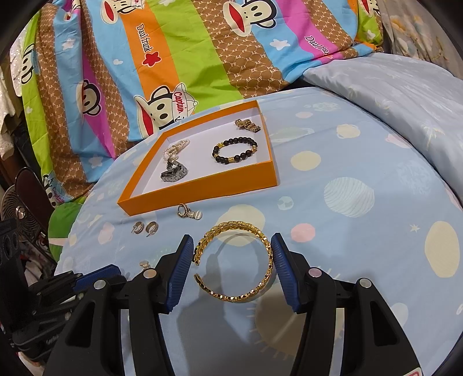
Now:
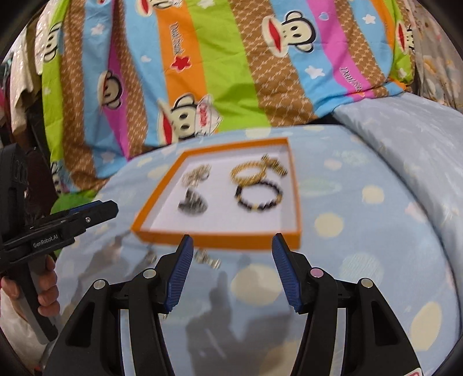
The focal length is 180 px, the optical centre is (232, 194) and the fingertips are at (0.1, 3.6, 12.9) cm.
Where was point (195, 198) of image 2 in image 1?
[175, 166]
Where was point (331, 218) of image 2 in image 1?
[306, 155]
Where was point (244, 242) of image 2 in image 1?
[224, 184]
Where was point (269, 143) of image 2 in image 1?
[241, 108]
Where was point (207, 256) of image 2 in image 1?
[188, 210]
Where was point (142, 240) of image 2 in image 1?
[130, 214]
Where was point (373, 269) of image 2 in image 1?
[361, 191]
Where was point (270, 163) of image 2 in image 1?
[243, 124]
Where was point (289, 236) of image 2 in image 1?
[265, 165]
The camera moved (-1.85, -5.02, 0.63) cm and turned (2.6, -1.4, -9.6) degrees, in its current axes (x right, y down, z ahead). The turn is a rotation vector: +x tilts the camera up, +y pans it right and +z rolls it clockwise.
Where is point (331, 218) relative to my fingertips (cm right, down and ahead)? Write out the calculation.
In image 1: (306, 155)
Lens distortion: too large to triangulate
Depth ≈ 18.8 cm
Right of the camera ≈ 11.6 cm
Down from the camera ≈ 2.8 cm
Offset = (right, down, depth) - fingertips = (11.6, 2.8, 18.8) - (0.1, 3.6, 12.9) = (11.5, -0.8, 5.9) cm
Is that point where the fingertips would close? no
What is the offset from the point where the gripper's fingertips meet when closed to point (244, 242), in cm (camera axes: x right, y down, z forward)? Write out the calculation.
In image 1: (224, 184)
Lens distortion: small
Corrected for the turn = (224, 184) rotated by (-2.6, 1.4, 9.6) degrees = (229, 191)
Parallax in y = 191 - 242 = -51 px
Pixels from centre = 191 - 194 = -3 px
Depth = (focal length × move down - pixels from centre × move ahead) / parallax = (180 × (-5.02) - (-3) × 0.63) / (-51) = (-903.6 - (-1.89)) / (-51) = -901.71 / (-51) = 17.7 cm
Right of the camera = (x - centre x) × depth / focal length = (244 - 232) × 17.7 / 180 = 1.2 cm
Down from the camera = (y - centre y) × depth / focal length = (242 - 194) × 17.7 / 180 = 4.7 cm
Offset = (right, down, depth) - fingertips = (1.2, 4.7, 17.7) - (0.1, 3.6, 12.9) = (1.1, 1.1, 4.8) cm
Is that point where the fingertips would close? no
